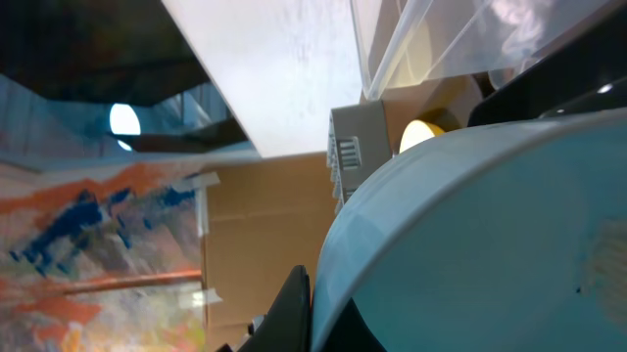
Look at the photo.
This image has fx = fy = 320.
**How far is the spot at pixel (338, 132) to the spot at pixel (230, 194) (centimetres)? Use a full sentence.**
The estimated distance from the spot at pixel (230, 194) to the spot at pixel (338, 132) is 85.6cm.

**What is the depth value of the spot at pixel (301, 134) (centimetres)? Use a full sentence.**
The spot at pixel (301, 134) appears at a camera distance of 108.8cm.

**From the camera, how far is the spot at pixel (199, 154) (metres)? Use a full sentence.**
Seen from the camera, the spot at pixel (199, 154) lies at a depth of 1.374m.

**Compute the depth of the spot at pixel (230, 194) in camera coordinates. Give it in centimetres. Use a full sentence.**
From where the picture was taken, the spot at pixel (230, 194) is about 135.0cm away.

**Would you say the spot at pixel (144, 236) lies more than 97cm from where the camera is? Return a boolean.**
true

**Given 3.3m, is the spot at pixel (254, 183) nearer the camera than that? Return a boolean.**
true

